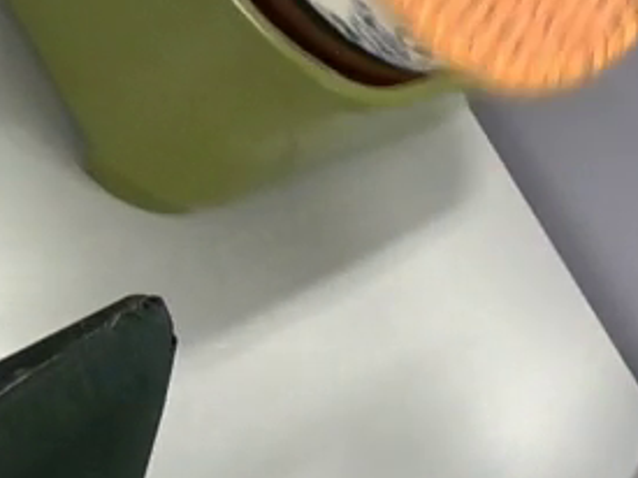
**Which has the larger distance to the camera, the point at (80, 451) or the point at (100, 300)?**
the point at (100, 300)

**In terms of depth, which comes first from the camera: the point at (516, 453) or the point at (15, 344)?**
the point at (15, 344)

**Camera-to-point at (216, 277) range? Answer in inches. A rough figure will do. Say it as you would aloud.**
twenty-one inches

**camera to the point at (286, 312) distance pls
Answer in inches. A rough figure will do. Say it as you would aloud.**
twenty-two inches

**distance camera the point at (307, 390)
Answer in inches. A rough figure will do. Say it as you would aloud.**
twenty-one inches

